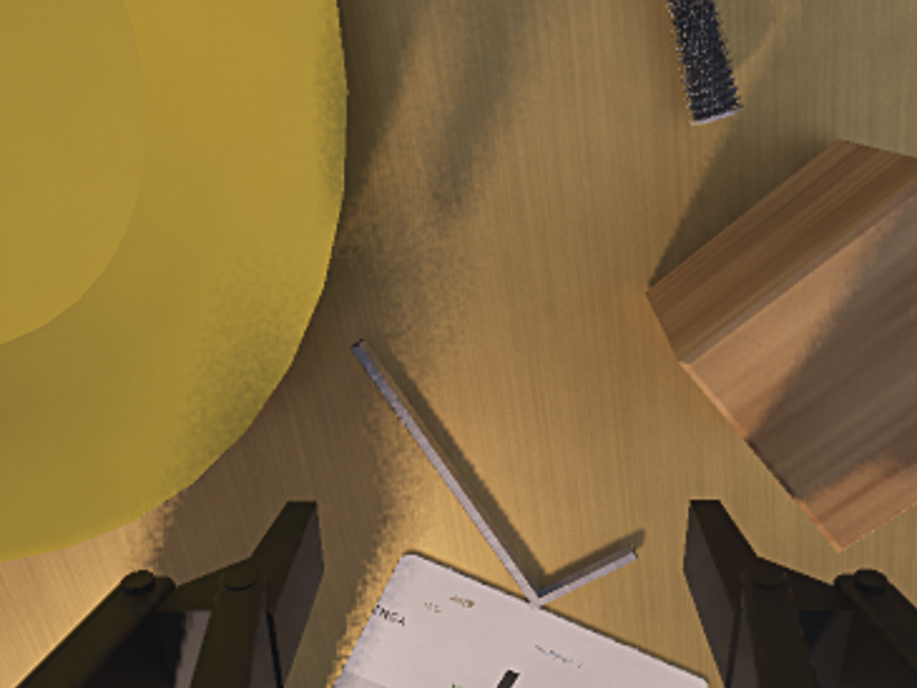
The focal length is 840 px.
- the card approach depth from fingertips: 0.04 m
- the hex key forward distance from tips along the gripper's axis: 0.04 m
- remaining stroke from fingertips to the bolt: 0.03 m
